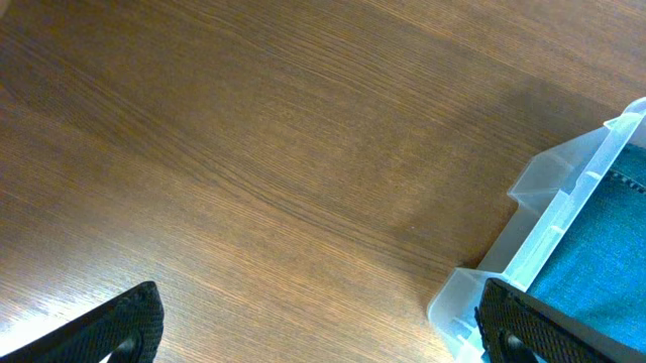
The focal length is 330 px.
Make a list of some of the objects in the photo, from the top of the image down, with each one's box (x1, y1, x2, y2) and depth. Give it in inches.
- translucent plastic bin: [428, 98, 646, 362], 9.7 in
- blue cloth: [528, 145, 646, 353], 14.3 in

